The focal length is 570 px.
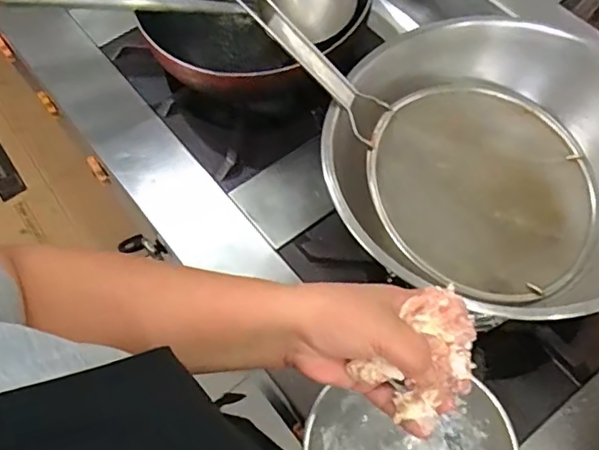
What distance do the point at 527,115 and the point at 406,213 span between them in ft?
0.632

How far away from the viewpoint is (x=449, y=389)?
374 millimetres

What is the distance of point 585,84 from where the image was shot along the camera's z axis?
0.538 m

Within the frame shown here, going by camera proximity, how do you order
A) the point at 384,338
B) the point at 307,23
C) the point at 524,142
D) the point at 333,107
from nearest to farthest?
the point at 384,338, the point at 333,107, the point at 524,142, the point at 307,23

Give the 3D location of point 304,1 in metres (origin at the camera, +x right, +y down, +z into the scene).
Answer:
(0.007, -0.277, 0.726)

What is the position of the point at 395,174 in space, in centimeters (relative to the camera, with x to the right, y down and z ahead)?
(9.8, -5.0, 58.1)

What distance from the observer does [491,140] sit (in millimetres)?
620

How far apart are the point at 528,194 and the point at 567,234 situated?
57mm

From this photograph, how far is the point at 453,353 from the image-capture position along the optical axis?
1.232 ft

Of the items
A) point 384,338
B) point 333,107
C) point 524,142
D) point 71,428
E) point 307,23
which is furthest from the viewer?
point 307,23

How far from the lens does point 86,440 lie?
0.713 feet

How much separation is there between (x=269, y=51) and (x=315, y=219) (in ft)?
0.725

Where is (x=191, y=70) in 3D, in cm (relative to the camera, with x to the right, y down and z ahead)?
(-11.8, -16.8, 63.2)

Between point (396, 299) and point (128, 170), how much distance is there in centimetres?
45.2

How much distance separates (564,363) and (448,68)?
0.319 metres

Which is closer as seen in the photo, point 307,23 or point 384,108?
point 384,108

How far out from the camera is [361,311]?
36.6 cm

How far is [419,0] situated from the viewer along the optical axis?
2.751 feet

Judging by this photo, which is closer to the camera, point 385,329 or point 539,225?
point 385,329

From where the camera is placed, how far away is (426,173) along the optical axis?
1.950 ft

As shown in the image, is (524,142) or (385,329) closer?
(385,329)

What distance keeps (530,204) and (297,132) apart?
28.0cm

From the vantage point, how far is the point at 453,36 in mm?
582
